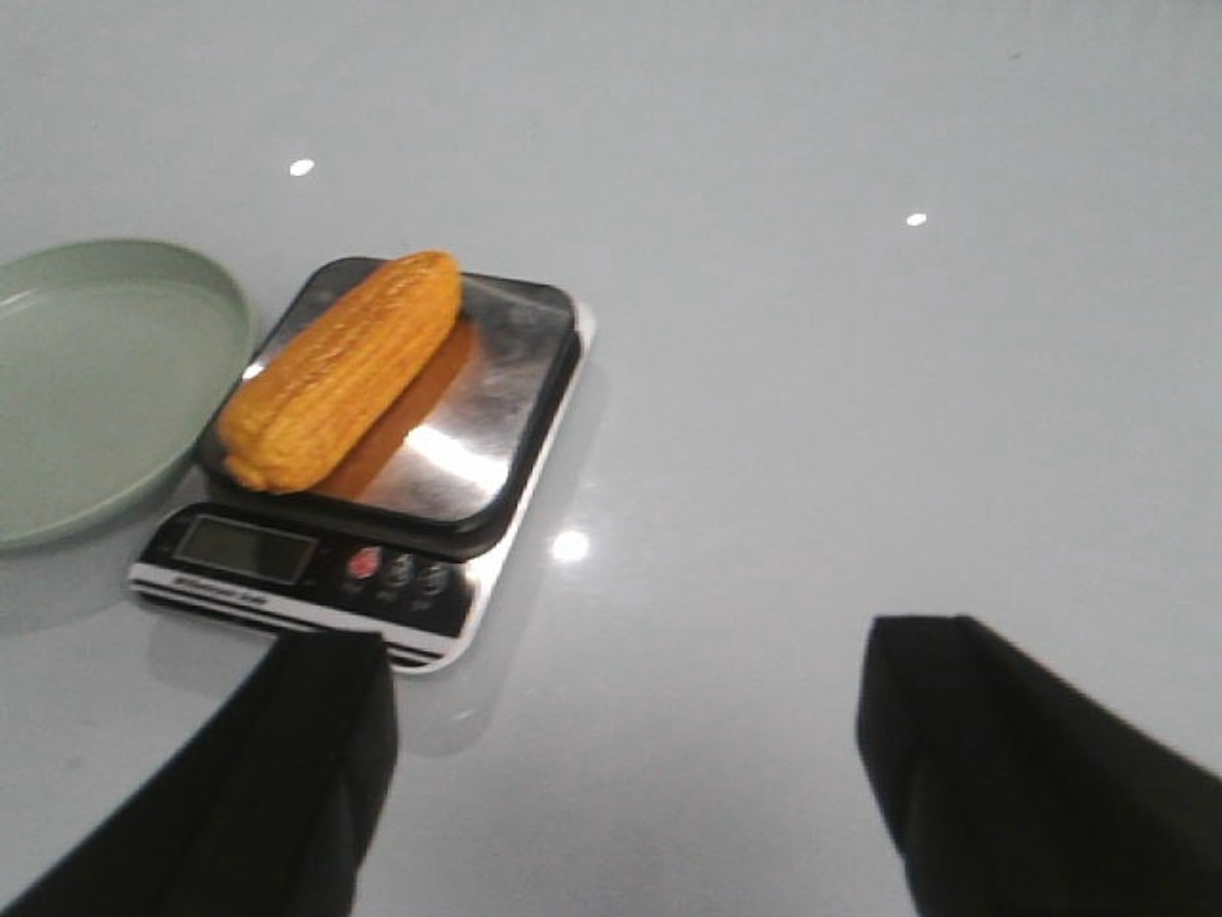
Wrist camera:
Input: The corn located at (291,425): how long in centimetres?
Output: 13.0 cm
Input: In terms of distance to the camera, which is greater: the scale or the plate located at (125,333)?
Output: The plate
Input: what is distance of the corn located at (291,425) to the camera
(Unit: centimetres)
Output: 35.2 cm
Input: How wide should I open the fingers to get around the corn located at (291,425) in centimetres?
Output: 4.5 cm
